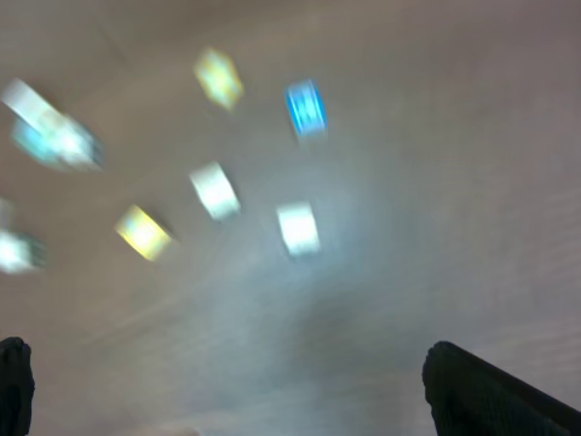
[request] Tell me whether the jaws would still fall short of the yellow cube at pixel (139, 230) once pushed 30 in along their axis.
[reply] nope
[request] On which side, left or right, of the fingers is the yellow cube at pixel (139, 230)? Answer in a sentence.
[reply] I'd say left.
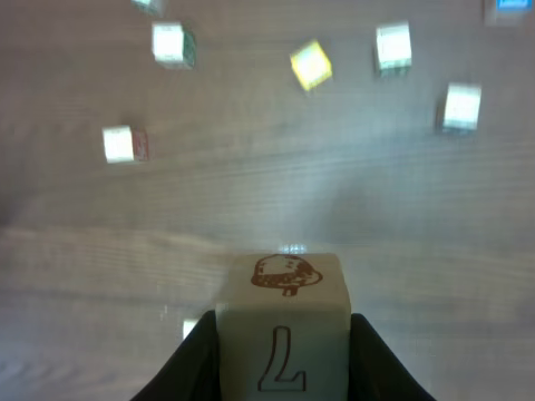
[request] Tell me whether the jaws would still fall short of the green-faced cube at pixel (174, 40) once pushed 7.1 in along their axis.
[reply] yep
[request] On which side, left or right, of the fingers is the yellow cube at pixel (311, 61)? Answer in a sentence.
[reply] I'd say right.
